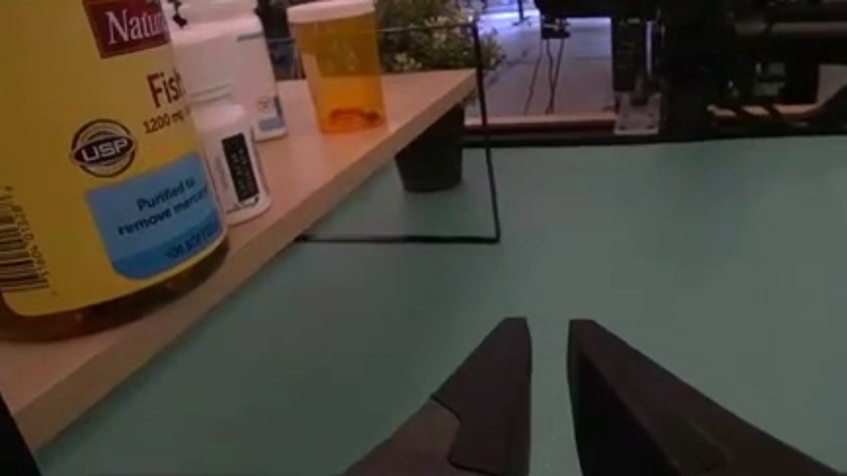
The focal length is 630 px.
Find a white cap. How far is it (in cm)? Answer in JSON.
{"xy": [340, 8], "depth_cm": 32.9}
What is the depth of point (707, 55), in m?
0.69
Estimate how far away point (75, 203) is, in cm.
15.7
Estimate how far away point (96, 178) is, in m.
0.16
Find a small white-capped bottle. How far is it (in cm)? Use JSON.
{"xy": [227, 12], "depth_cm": 32.7}
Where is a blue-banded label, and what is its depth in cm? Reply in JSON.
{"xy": [155, 211], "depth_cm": 17.2}
